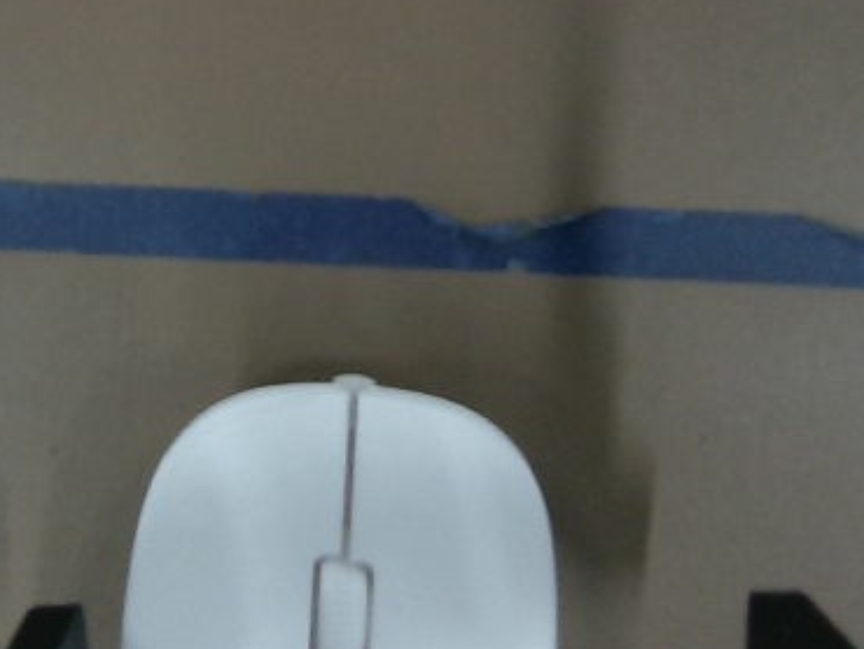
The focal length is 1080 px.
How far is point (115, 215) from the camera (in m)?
0.150
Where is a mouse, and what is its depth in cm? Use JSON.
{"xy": [342, 603], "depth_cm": 13.9}
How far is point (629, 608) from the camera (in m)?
0.159
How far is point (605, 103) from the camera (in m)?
0.145
